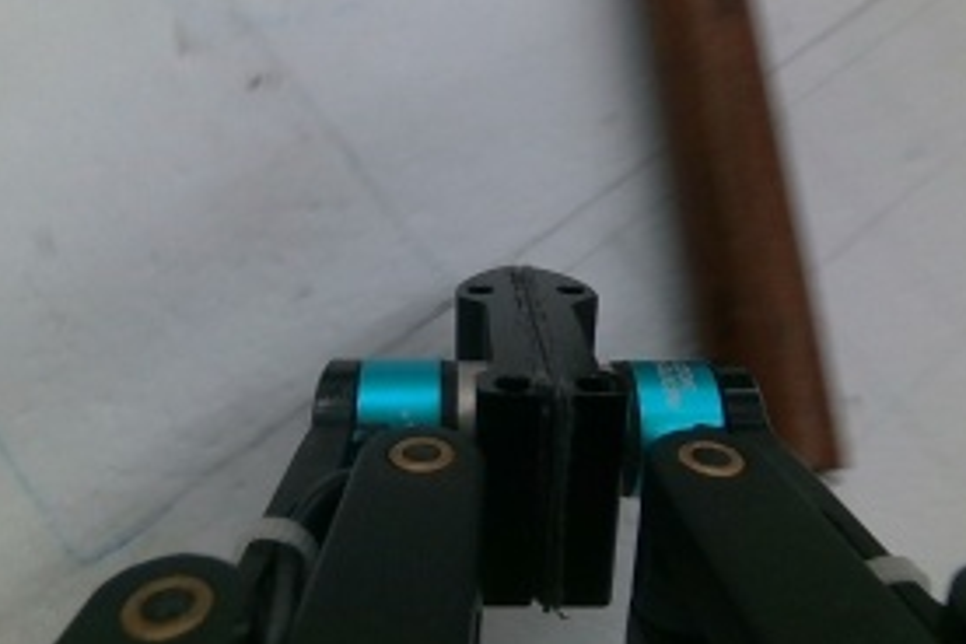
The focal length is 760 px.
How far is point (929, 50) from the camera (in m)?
0.138
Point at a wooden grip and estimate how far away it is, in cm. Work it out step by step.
Pixel: (757, 320)
Edges: (678, 183), (777, 162)
Apparent size = √((777 - 678)² + (183 - 162)²) = 101 px
Physical size ≈ 1.6 cm
Distance from the camera = focal length × physical size / apparent size = 760 × 1.6 / 101 = 12.0 cm
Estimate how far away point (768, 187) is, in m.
0.120
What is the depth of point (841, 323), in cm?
12.1
